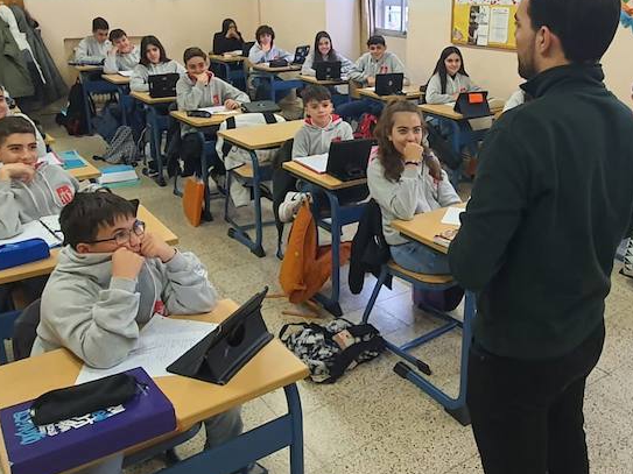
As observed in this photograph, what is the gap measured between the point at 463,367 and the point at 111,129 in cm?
492

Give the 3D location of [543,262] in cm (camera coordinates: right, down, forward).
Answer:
(45, 5, 115)

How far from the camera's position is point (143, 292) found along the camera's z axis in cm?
173

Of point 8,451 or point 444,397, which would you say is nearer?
point 8,451

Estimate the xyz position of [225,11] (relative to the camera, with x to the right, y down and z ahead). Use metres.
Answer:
(-1.22, -3.20, 8.51)

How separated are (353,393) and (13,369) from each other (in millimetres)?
1387

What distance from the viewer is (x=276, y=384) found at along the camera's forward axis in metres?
1.49

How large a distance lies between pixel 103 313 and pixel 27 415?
0.26m

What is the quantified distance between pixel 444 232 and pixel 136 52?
253 inches

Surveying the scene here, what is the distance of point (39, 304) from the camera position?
1830 mm

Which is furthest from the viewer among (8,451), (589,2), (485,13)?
(485,13)

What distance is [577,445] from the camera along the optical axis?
145cm

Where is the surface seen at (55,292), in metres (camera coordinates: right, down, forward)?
(-0.63, 0.13, 1.64)

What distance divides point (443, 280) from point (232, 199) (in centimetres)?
199

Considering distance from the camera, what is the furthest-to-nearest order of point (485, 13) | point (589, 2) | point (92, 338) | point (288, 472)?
point (485, 13), point (288, 472), point (92, 338), point (589, 2)

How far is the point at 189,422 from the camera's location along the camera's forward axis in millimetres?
1384

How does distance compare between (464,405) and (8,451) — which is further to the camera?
(464,405)

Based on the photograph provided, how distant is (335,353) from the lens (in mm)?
2720

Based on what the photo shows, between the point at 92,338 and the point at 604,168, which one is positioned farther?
the point at 92,338

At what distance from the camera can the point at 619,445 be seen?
2.23 metres

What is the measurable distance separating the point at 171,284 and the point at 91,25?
6.90 meters

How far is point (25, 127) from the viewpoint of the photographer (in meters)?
2.69

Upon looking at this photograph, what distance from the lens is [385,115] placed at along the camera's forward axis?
270 cm
